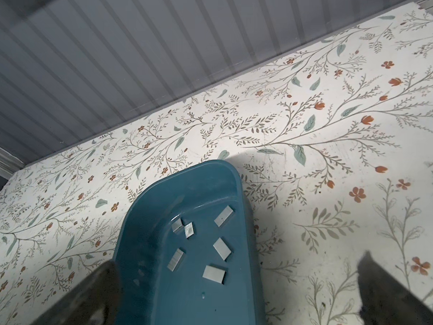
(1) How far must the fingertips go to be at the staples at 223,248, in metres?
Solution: About 0.211 metres.
